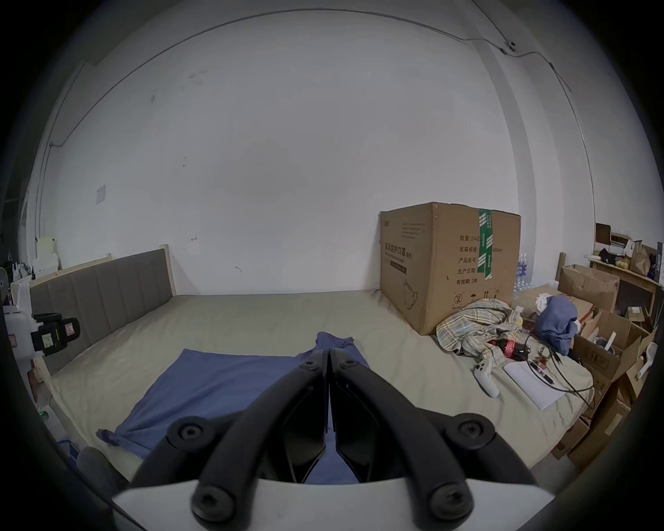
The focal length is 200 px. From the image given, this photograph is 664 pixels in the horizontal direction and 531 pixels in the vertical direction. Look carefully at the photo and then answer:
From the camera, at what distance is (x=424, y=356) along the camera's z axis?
547mm

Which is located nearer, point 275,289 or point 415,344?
point 415,344

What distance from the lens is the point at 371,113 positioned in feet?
3.375

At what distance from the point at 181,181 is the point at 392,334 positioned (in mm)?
1595

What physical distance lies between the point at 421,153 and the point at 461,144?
1.355 ft

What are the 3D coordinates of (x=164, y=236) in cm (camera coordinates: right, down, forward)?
(-124.6, -21.6, 110.5)

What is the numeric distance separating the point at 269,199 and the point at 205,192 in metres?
0.475

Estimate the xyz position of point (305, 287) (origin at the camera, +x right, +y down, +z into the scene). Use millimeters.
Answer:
(-169, 138, 1248)

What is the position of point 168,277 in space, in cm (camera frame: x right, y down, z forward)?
(-119.2, 8.6, 111.1)

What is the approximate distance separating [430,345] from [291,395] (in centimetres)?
69.0

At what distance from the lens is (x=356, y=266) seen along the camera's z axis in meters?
1.244

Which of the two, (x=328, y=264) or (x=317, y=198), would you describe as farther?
(x=328, y=264)

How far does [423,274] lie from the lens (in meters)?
0.683

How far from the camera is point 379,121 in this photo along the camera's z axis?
1.044m

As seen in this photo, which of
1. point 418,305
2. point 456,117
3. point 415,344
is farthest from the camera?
point 456,117

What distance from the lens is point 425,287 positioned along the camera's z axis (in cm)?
67.1

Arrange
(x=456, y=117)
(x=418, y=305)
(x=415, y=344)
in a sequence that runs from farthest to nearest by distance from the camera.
1. (x=456, y=117)
2. (x=418, y=305)
3. (x=415, y=344)

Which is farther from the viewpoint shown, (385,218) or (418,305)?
(385,218)

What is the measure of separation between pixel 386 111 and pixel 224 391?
5.402 ft

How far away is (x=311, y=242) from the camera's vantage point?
1.196 meters

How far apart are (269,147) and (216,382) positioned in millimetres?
1241

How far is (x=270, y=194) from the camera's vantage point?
1118mm

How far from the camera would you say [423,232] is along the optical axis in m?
0.667
